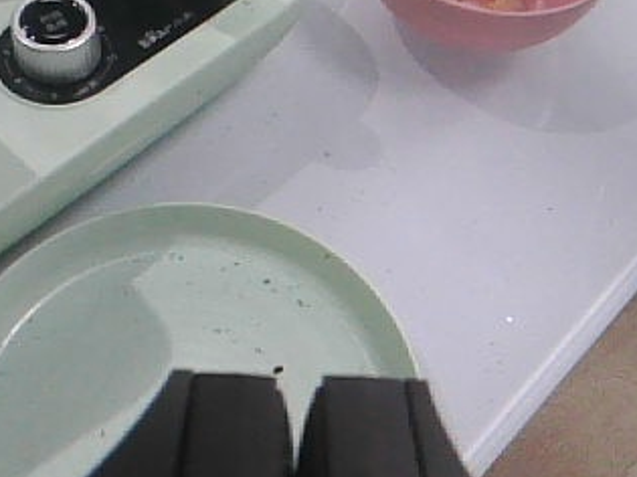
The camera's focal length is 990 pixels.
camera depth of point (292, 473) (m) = 0.096
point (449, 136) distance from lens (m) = 0.485
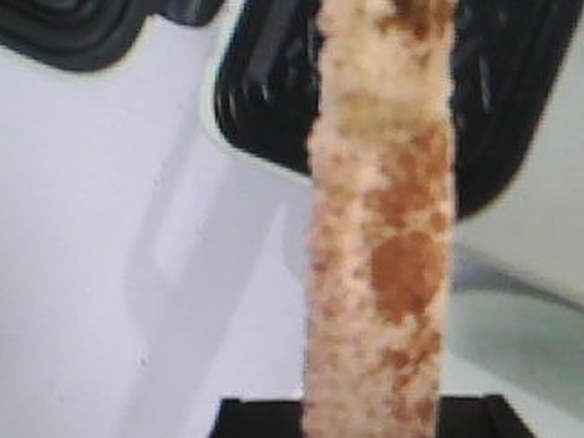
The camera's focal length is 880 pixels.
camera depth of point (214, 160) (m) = 0.392
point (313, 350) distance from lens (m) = 0.093
